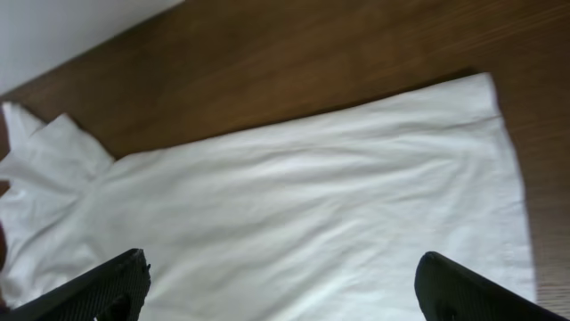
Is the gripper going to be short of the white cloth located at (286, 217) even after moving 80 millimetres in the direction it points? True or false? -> true
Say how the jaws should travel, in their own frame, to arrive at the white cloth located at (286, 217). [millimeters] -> 3 millimetres right, 107 millimetres down, 176 millimetres forward
